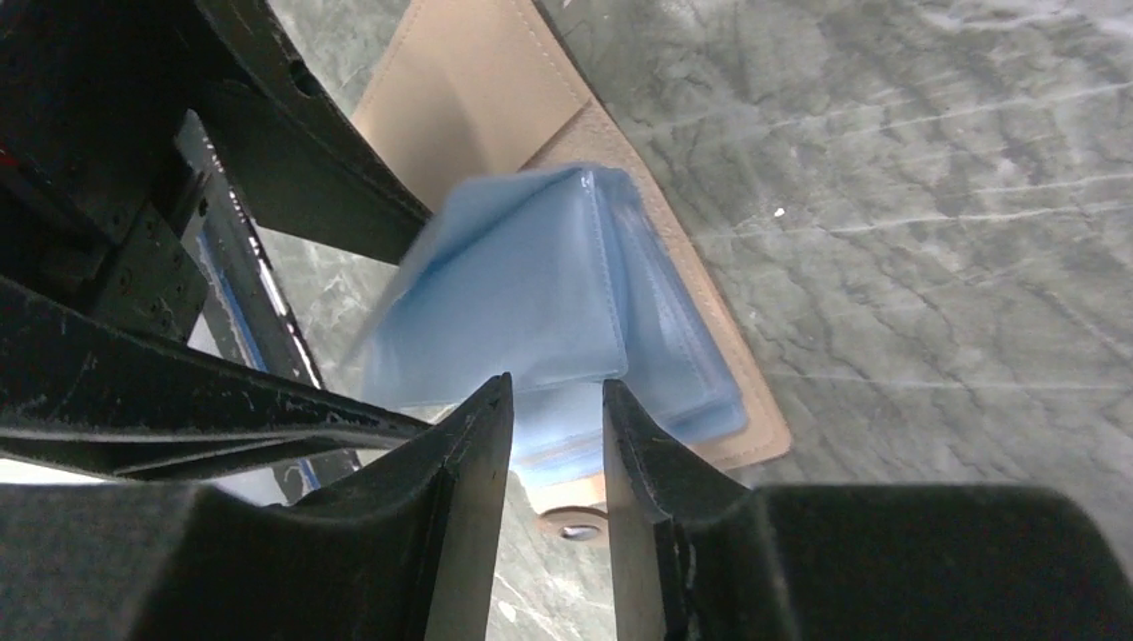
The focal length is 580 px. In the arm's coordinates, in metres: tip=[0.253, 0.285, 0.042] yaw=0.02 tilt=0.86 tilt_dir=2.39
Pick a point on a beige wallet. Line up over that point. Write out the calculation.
Beige wallet: pixel (477, 107)
Going straight down, the gripper lands at: (569, 383)
Gap right in the picture ≈ -0.058 m
Gap up in the picture ≈ 0.070 m
Picture right, in the arm's axes = (cos(yaw), sin(yaw)) = (cos(0.02), sin(0.02)) = (1.000, 0.020)
Picture up, in the arm's axes = (-sin(yaw), cos(yaw)) = (-0.020, 1.000)
Move = gap right × picture right + gap up × picture up = -0.058 × (1.000, 0.020) + 0.070 × (-0.020, 1.000) = (-0.059, 0.069) m
Target = tip + move = (0.253, 0.285) + (-0.059, 0.069) = (0.194, 0.354) m
Length of the move = √((-0.059)² + 0.069²) = 0.091 m
Lined up already (within 0.02 m)? 0.091 ≥ 0.02, so no
